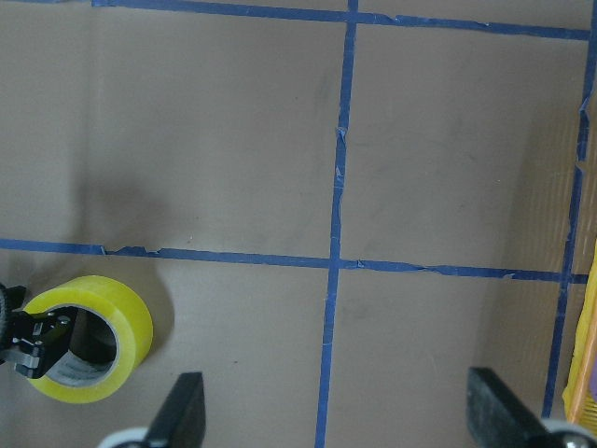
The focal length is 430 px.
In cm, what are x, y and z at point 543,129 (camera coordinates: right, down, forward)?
(23.2, -8.9, 41.8)

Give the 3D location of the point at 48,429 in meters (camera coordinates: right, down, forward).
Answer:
(-0.269, 0.219, 0.449)

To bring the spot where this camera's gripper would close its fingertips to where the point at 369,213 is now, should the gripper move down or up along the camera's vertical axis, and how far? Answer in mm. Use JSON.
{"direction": "up", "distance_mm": 68}

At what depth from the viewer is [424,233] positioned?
0.428m

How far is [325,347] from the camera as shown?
44.0 centimetres

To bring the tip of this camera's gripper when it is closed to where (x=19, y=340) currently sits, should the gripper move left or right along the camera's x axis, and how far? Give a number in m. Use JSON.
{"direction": "left", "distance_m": 0.234}

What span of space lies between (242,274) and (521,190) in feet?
0.945

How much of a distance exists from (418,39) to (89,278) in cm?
39.2

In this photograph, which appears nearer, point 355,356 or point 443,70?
point 443,70

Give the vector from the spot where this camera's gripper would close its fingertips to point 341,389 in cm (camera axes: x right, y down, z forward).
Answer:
(2.8, 11.4, 28.5)

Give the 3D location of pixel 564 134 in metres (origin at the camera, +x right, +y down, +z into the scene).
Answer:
(0.254, -0.084, 0.418)

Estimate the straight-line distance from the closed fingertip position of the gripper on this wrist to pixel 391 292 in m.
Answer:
0.285

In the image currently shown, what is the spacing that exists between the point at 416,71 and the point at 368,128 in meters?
0.070

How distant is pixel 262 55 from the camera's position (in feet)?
1.340

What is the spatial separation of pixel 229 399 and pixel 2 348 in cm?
21.2

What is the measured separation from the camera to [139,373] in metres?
0.443

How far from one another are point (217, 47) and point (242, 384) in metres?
0.335

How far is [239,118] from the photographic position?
0.415 metres

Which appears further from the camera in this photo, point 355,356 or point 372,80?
point 355,356

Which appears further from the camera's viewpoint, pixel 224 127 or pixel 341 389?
pixel 341 389

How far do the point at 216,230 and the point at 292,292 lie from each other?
0.321ft

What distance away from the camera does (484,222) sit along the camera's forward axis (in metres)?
0.427

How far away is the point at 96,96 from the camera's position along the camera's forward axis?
1.351ft

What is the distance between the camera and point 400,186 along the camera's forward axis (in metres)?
0.423

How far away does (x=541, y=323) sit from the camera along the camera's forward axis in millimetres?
439
